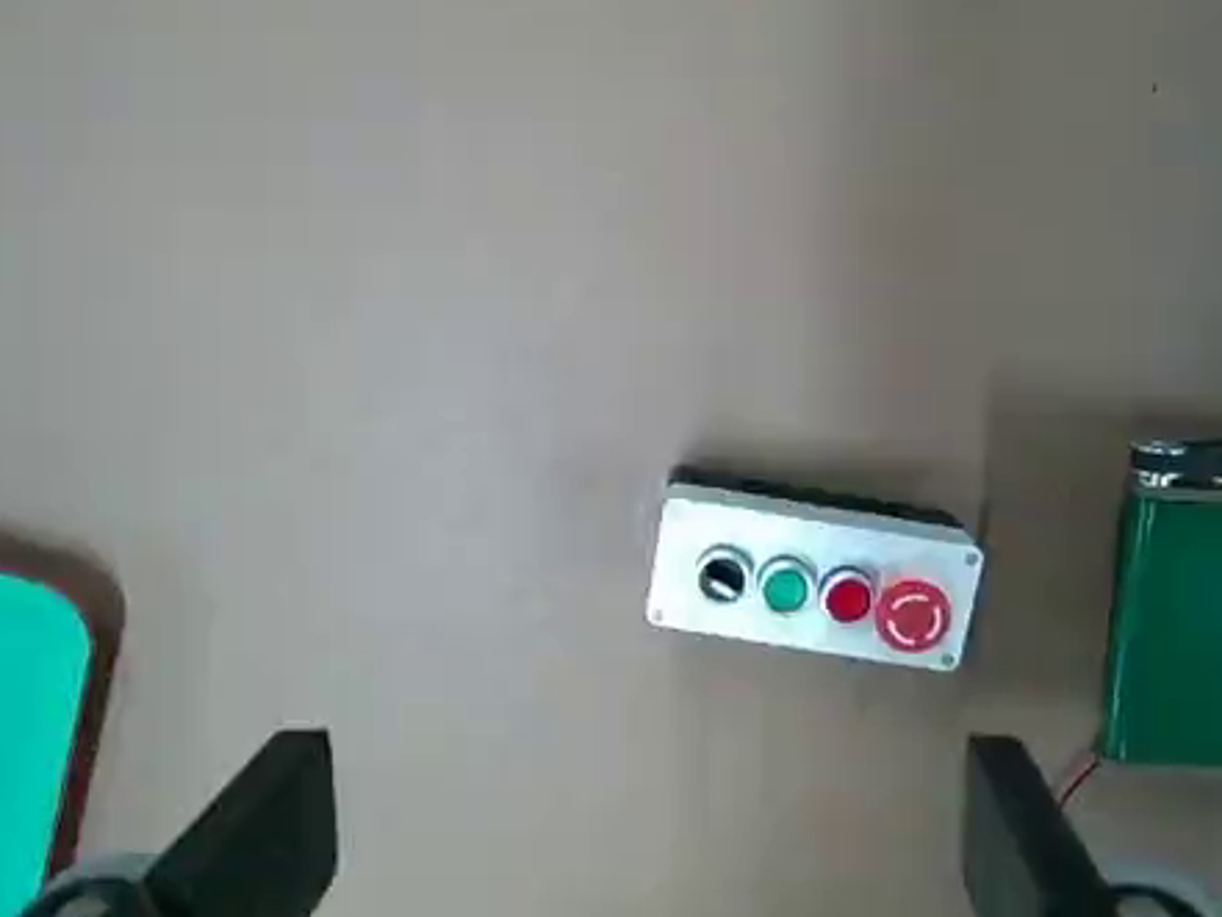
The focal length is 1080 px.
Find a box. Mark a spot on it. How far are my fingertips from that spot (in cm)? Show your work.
Where the fingertips would meet: pixel (657, 752), depth: about 15.6 cm
Box: pixel (818, 574), depth: about 56.2 cm
Forward = object depth - fingertip depth = 56.2 - 15.6 = 40.6 cm
Right of the fingertips: about 6.3 cm
Down from the fingertips: about 3.9 cm
Straight-line distance = sqrt(forward^2 + right^2 + down^2) = sqrt(40.6^2 + 6.3^2 + 3.9^2) = 41.3 cm
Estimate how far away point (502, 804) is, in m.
0.659
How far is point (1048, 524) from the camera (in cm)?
63.1
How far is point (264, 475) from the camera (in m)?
0.620
